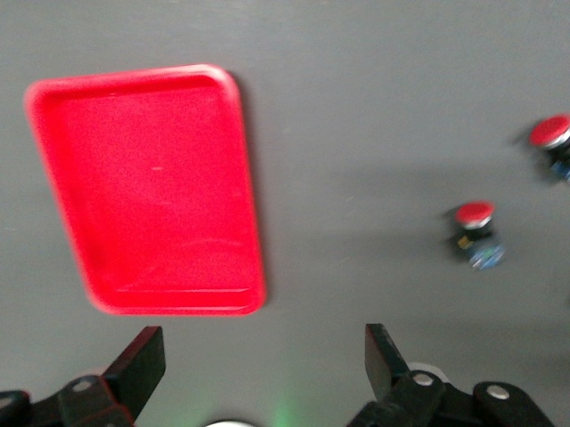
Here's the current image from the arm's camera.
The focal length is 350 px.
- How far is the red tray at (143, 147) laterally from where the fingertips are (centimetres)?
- Close to 17.6 centimetres to the left.
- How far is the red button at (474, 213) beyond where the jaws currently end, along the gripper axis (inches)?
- That'd be 9.7 inches.
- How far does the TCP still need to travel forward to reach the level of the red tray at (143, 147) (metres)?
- 0.293 metres.
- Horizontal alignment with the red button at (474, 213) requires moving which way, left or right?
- Right, no doubt.
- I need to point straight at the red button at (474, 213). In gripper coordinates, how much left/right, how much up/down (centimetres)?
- You'd move 23.0 centimetres to the right and 4.6 centimetres up.
